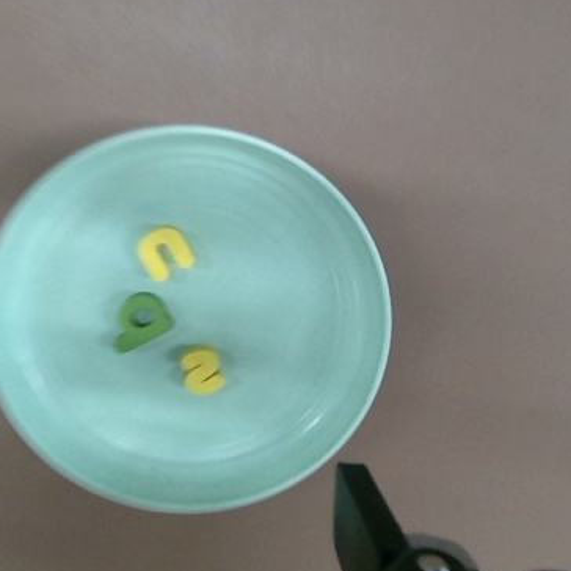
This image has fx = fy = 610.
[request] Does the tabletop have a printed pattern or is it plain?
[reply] It is plain.
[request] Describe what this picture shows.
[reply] A pale turquoise plate holding two yellow letter shapes and one green one sits on a plain brownish surface, with part of a black gripper at the bottom edge.
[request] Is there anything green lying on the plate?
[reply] Yes, a green letter.
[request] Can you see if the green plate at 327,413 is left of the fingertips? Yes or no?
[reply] no
